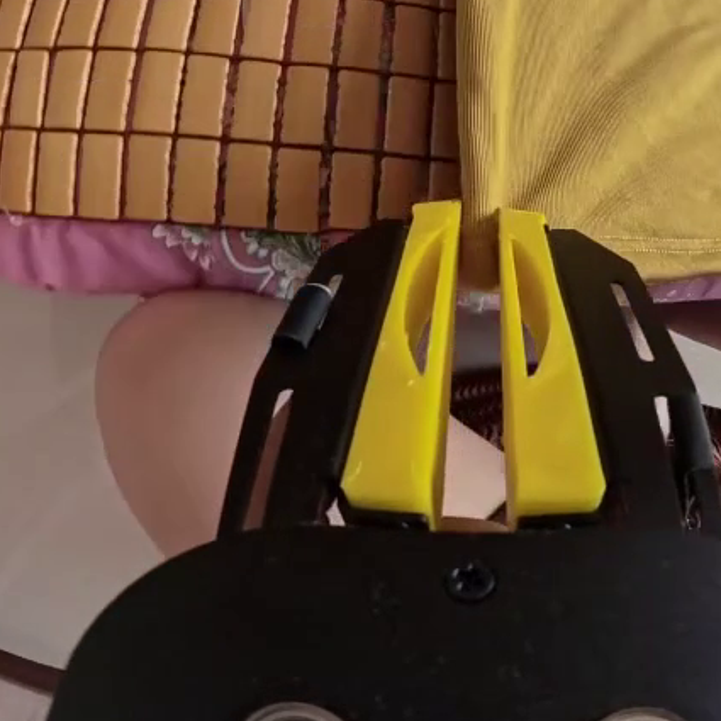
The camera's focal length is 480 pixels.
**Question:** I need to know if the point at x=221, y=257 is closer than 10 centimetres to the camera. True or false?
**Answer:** False.

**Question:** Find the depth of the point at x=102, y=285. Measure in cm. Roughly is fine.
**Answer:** 23

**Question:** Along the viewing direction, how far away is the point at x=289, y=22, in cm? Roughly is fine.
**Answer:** 19

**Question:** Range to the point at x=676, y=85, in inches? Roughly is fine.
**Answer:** 8

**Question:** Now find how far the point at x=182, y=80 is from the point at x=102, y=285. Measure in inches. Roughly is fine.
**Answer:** 4

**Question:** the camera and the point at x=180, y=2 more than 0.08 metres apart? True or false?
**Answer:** True.

